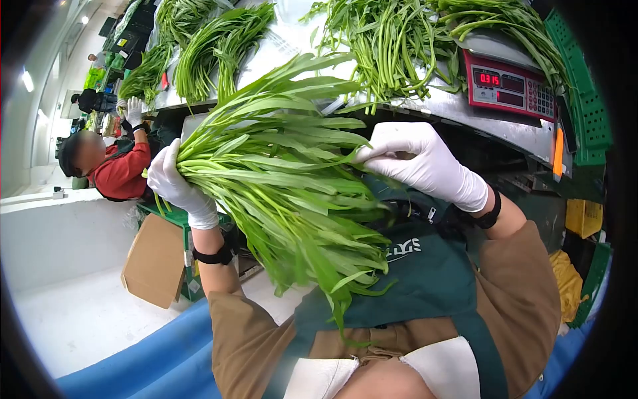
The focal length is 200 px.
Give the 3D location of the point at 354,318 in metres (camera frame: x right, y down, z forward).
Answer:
(0.058, 0.153, 0.219)

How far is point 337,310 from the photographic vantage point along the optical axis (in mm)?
180

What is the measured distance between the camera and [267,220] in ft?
0.640

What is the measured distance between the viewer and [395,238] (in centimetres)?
34.3

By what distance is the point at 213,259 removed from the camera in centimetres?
33.2

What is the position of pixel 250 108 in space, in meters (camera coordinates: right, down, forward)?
(-0.053, -0.082, 0.172)

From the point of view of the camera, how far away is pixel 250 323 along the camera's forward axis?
0.855 feet

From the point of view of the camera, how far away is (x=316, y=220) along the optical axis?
7.89 inches

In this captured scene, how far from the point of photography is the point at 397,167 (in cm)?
19.2

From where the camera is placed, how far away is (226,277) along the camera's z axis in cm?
35.0

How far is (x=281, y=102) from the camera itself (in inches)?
6.95
